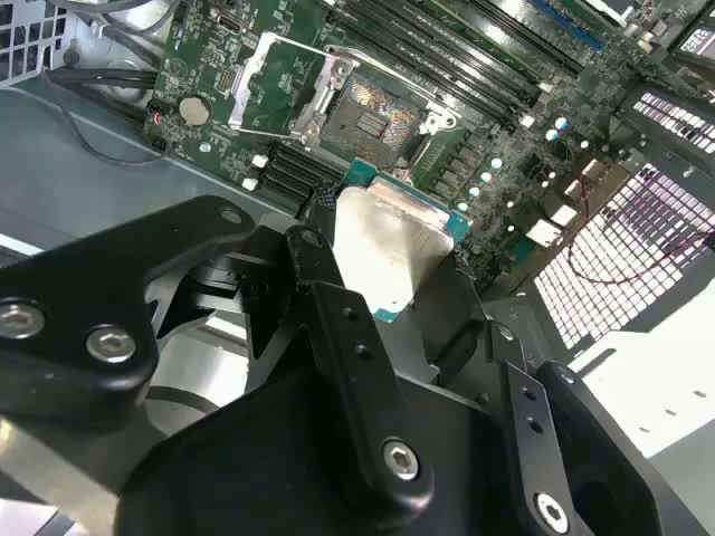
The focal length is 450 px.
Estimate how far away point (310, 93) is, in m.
0.30
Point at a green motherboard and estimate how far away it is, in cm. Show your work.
Pixel: (480, 101)
Edges: (153, 142), (637, 142)
Size in pixels = 637 − 153 = 484 px
Actual size ≈ 33.9 cm
Distance from the camera = focal length × actual size / size in pixels = 450 × 33.9 / 484 = 31.5 cm
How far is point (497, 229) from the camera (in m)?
0.36
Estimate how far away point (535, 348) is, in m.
0.29
